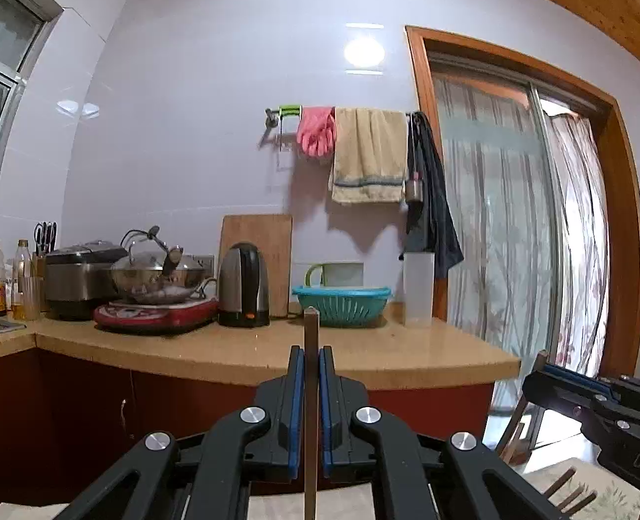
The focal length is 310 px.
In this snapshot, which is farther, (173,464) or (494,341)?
(494,341)

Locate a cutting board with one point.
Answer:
(258, 238)

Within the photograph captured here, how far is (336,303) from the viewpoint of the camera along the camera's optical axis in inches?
31.52

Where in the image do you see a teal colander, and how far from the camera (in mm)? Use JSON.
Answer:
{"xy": [340, 305], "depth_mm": 801}

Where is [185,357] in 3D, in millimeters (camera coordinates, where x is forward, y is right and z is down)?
(504, -247, 177)

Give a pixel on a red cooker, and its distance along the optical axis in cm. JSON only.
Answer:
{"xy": [159, 303], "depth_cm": 71.7}

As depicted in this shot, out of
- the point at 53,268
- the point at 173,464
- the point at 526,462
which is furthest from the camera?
the point at 526,462

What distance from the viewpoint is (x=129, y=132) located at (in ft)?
3.699

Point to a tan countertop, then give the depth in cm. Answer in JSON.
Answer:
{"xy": [263, 352], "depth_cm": 57.2}

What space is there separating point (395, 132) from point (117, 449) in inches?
50.42

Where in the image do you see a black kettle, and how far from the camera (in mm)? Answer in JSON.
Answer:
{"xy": [244, 286], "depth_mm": 790}

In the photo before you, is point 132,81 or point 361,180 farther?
point 132,81

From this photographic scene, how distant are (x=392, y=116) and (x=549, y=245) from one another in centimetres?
99.9

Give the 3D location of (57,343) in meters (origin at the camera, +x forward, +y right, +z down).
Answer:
(0.509, -0.630, 0.187)

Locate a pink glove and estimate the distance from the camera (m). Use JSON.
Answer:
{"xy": [316, 132], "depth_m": 0.965}

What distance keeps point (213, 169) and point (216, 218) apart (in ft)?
0.650

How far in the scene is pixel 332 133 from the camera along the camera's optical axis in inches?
38.90

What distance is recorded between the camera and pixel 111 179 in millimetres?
1120

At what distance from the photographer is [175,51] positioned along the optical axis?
114.5 cm

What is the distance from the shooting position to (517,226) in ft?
4.111

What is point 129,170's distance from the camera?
111.8cm

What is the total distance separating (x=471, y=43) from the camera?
108.6cm

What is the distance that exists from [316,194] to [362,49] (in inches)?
28.73
